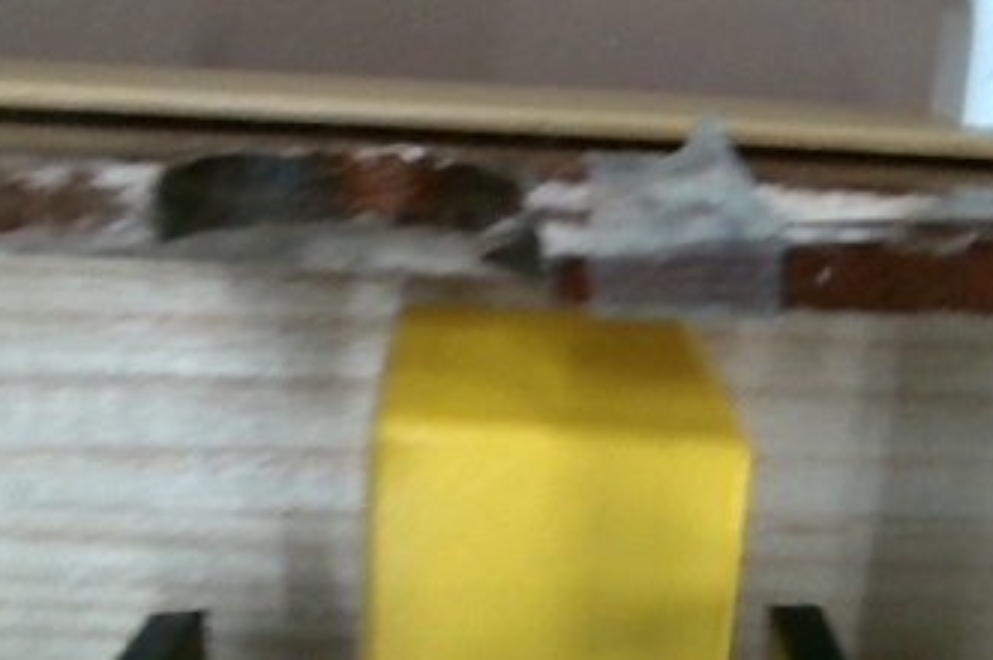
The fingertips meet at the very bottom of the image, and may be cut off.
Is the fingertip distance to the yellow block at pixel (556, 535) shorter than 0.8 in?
nope
